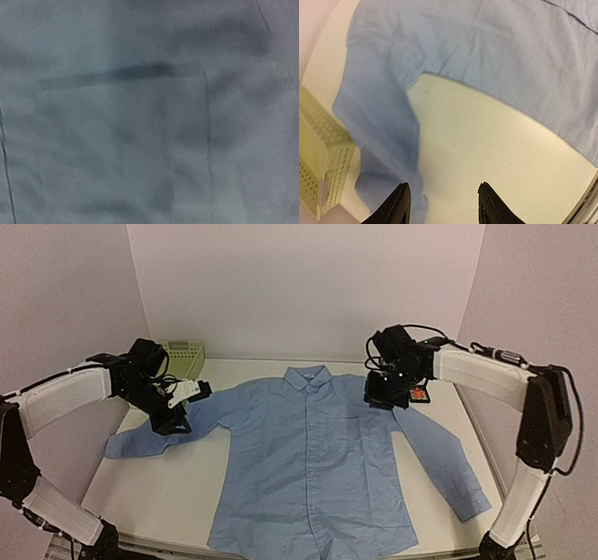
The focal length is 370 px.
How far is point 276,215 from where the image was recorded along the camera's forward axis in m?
0.211

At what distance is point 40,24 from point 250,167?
172 millimetres

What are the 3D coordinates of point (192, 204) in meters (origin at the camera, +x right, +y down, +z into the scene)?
(0.027, 0.057, 0.221)

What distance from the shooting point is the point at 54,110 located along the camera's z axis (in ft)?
0.794

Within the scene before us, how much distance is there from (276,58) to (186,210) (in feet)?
0.357

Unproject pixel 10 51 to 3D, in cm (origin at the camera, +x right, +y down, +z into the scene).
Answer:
(-10.1, -4.5, 25.1)

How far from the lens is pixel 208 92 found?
8.72 inches

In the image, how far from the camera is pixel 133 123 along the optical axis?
0.230m

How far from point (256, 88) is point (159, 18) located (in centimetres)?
7.6

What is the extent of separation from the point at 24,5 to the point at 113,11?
69 mm

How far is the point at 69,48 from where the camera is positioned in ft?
0.791

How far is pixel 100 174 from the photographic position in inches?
9.20

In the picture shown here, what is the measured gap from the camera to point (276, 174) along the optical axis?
0.212 m

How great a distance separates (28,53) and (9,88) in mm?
29

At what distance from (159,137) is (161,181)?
0.092 ft

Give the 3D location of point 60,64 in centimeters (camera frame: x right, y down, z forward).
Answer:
(-6.0, -3.3, 24.2)

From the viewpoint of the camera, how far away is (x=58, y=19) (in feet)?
0.798

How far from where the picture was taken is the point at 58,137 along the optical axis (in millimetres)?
241
